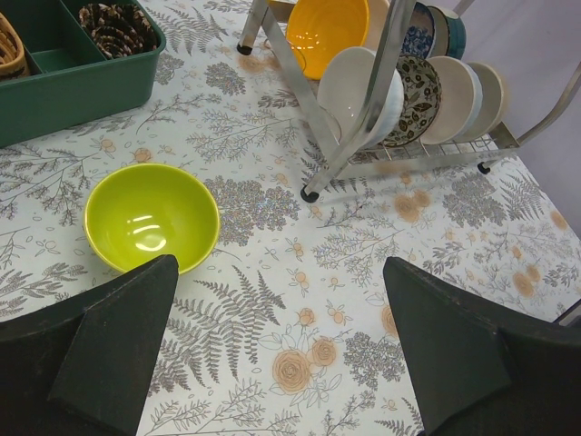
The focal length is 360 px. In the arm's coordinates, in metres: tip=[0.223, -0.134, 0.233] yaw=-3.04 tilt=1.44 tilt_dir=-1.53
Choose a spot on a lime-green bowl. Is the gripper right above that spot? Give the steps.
Lime-green bowl: pixel (150, 211)
Spot straight below the gripper: (189, 355)
Gap right in the image ≈ -0.060 m
Gap up in the image ≈ 0.126 m
Image right, in the arm's axes = (cos(yaw), sin(yaw)) = (cos(-3.04), sin(-3.04)) = (-0.995, -0.101)
Image up, in the arm's axes = (-sin(yaw), cos(yaw)) = (0.101, -0.995)
Move = gap right * image right + gap up * image up = -0.060 * (-0.995, -0.101) + 0.126 * (0.101, -0.995) = (0.072, -0.119) m
Goal = tip + move = (0.223, -0.134) + (0.072, -0.119) = (0.295, -0.253) m
Length of the move = sqrt(0.072^2 + (-0.119)^2) = 0.139 m
Lined up (within 0.02 m)? 0.139 >= 0.02, so no
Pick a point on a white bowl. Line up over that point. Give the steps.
White bowl: pixel (460, 104)
Spot straight below the gripper: (189, 355)
Gap right in the image ≈ 0.283 m
Gap up in the image ≈ 0.309 m
Image right, in the arm's axes = (cos(yaw), sin(yaw)) = (cos(-3.04), sin(-3.04)) = (-0.995, -0.101)
Image up, in the arm's axes = (-sin(yaw), cos(yaw)) = (0.101, -0.995)
Move = gap right * image right + gap up * image up = 0.283 * (-0.995, -0.101) + 0.309 * (0.101, -0.995) = (-0.250, -0.336) m
Goal = tip + move = (0.223, -0.134) + (-0.250, -0.336) = (-0.027, -0.470) m
Length of the move = sqrt((-0.250)^2 + (-0.336)^2) = 0.419 m
Lined up before moving (within 0.02 m)? 0.419 >= 0.02, so no
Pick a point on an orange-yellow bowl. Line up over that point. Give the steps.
Orange-yellow bowl: pixel (323, 27)
Spot straight below the gripper: (189, 355)
Gap right in the image ≈ 0.105 m
Gap up in the image ≈ 0.417 m
Image right, in the arm's axes = (cos(yaw), sin(yaw)) = (cos(-3.04), sin(-3.04)) = (-0.995, -0.101)
Image up, in the arm's axes = (-sin(yaw), cos(yaw)) = (0.101, -0.995)
Move = gap right * image right + gap up * image up = 0.105 * (-0.995, -0.101) + 0.417 * (0.101, -0.995) = (-0.062, -0.426) m
Goal = tip + move = (0.223, -0.134) + (-0.062, -0.426) = (0.161, -0.560) m
Length of the move = sqrt((-0.062)^2 + (-0.426)^2) = 0.430 m
Lined up before moving (within 0.02 m)? 0.430 >= 0.02, so no
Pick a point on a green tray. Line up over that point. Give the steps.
Green tray: pixel (77, 86)
Spot straight below the gripper: (189, 355)
Gap right in the image ≈ -0.146 m
Gap up in the image ≈ 0.216 m
Image right, in the arm's axes = (cos(yaw), sin(yaw)) = (cos(-3.04), sin(-3.04)) = (-0.995, -0.101)
Image up, in the arm's axes = (-sin(yaw), cos(yaw)) = (0.101, -0.995)
Move = gap right * image right + gap up * image up = -0.146 * (-0.995, -0.101) + 0.216 * (0.101, -0.995) = (0.167, -0.200) m
Goal = tip + move = (0.223, -0.134) + (0.167, -0.200) = (0.390, -0.334) m
Length of the move = sqrt(0.167^2 + (-0.200)^2) = 0.261 m
Lined up before moving (within 0.02 m)? 0.261 >= 0.02, so no
